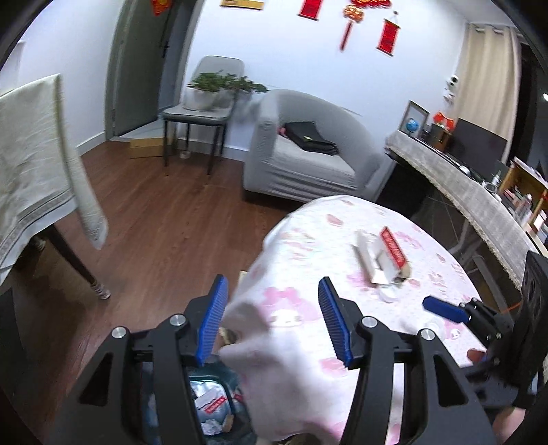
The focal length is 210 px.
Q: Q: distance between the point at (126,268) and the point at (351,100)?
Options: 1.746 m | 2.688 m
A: 1.746 m
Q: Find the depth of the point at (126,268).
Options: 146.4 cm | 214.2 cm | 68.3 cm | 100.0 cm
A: 68.3 cm
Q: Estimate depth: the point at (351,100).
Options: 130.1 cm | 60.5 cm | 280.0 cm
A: 130.1 cm
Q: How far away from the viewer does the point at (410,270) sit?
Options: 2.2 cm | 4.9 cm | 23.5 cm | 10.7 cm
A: 23.5 cm
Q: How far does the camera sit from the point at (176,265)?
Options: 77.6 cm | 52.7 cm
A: 77.6 cm
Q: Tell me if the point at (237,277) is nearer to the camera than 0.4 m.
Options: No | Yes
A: No
